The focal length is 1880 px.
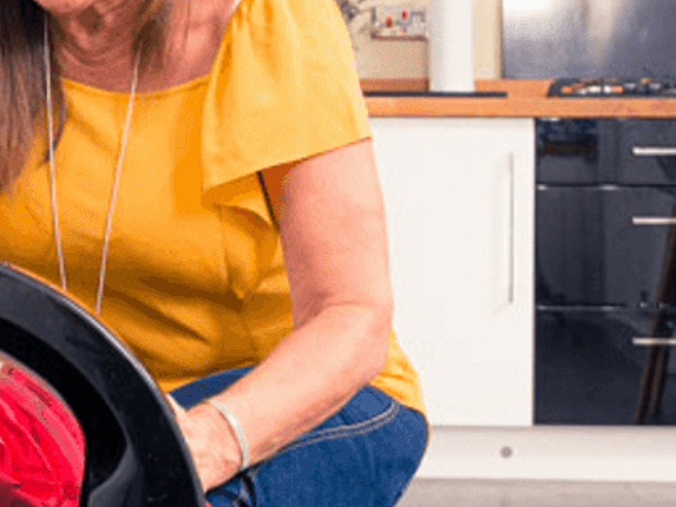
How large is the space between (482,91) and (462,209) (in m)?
0.80

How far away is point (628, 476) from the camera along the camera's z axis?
3.66m

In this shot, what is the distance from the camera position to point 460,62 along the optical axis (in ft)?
13.8

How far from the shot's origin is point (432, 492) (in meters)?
3.44

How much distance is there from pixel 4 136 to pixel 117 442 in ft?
1.44

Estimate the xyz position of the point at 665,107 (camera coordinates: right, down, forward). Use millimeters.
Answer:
(610, -274, 3567)

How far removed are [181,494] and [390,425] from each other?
38 cm

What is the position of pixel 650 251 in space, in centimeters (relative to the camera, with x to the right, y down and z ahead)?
(58, 0, 359)

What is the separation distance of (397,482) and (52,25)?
0.41 m

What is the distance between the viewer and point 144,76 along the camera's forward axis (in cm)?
130

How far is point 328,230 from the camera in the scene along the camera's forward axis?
1.21 meters

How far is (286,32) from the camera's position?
4.05 feet

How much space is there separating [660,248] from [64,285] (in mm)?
2388

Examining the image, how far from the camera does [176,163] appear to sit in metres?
1.29

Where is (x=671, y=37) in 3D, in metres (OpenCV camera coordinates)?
(0.78, -0.51, 4.46)

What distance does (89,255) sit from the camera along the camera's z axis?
131 centimetres

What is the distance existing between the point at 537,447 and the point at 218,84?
249cm

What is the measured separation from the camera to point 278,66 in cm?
122
